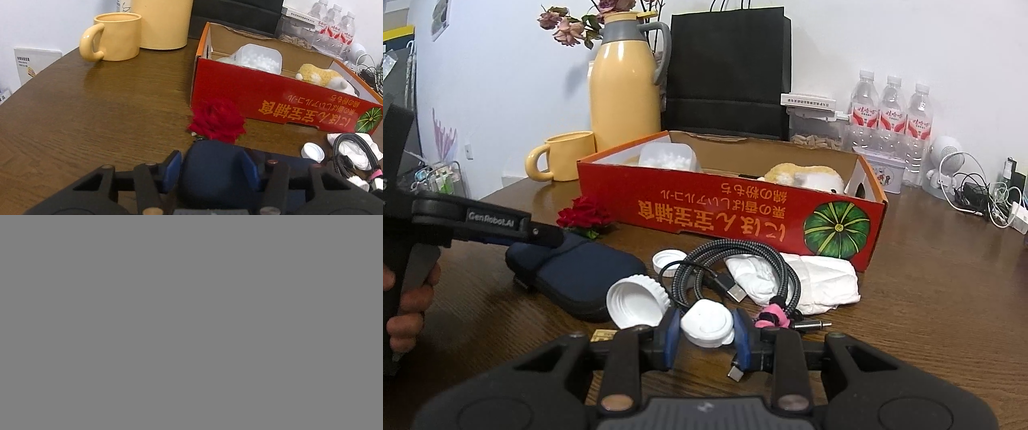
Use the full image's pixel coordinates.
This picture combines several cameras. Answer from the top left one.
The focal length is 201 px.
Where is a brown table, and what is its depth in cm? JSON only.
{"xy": [106, 108], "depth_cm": 22.2}
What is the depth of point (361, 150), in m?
0.21
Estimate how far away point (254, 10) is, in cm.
48.5
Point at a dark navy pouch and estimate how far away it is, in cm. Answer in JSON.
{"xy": [216, 173], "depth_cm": 13.7}
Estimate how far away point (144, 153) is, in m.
0.18
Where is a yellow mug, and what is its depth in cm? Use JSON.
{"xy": [115, 38], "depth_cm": 30.5}
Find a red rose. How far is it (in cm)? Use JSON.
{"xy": [216, 121], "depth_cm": 20.0}
